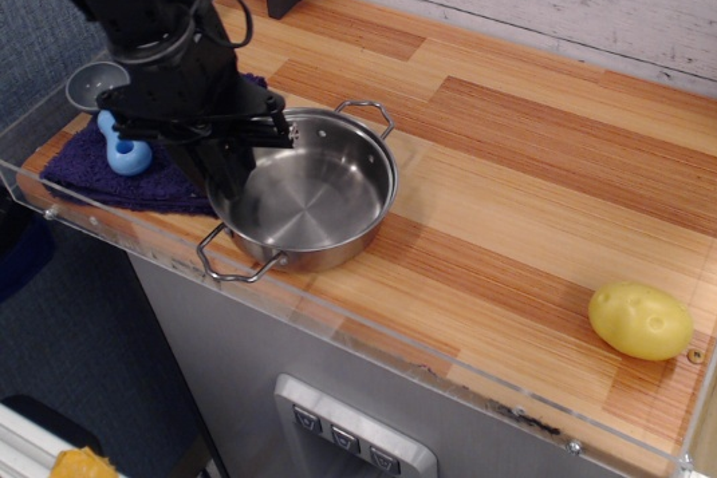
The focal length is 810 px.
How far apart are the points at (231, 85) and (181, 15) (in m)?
0.046
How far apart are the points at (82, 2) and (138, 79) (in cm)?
4.5
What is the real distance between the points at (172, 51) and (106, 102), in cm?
7.5
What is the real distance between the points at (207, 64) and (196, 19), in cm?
2.3
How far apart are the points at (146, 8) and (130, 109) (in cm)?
7.6
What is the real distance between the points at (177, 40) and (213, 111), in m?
0.045
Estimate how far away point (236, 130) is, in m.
0.412
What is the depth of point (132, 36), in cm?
36.0
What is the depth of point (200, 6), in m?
0.387
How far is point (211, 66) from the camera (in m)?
0.399
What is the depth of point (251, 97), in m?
0.400
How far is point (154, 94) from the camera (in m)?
0.390
